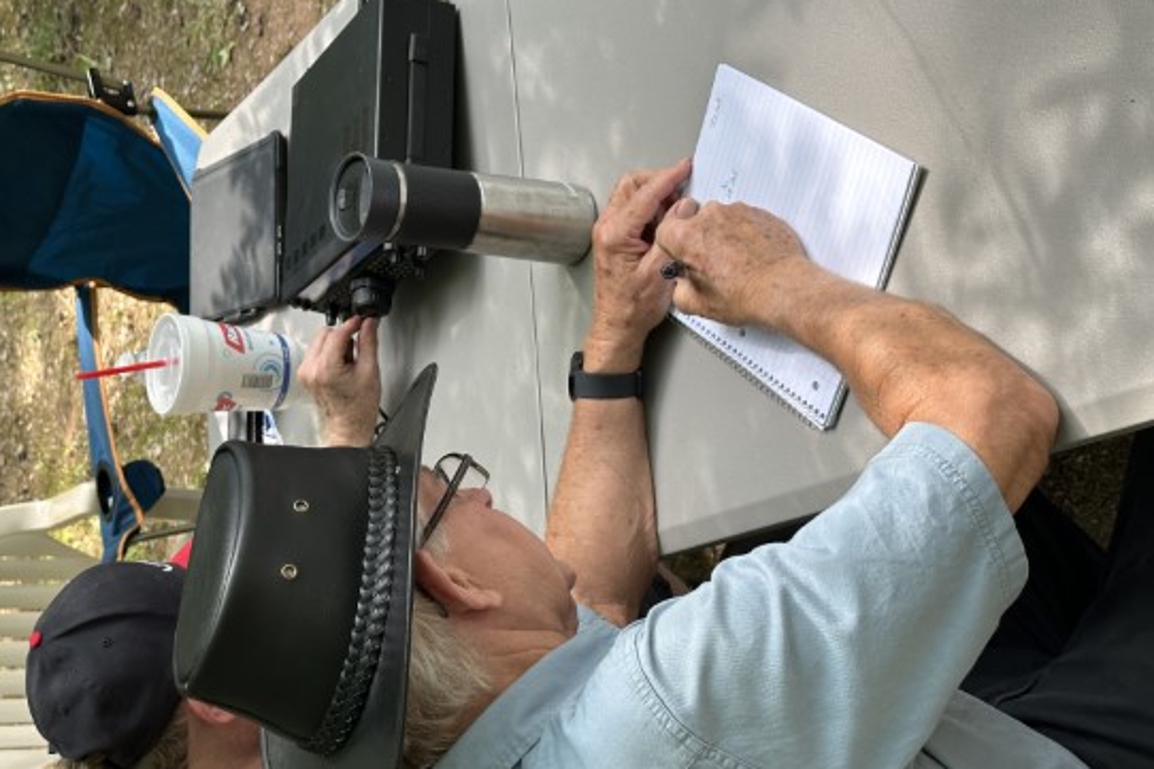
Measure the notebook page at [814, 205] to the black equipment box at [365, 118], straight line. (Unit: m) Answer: 0.52 m
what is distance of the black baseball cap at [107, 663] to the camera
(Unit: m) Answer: 1.97 m
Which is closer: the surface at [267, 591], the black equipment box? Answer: the surface at [267, 591]
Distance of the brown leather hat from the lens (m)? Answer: 1.43 m
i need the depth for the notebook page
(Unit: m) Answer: 1.52 m
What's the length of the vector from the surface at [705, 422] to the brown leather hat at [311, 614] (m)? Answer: 0.40 m
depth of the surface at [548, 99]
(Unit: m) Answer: 1.81 m
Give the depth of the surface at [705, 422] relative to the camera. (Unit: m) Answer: 1.65 m
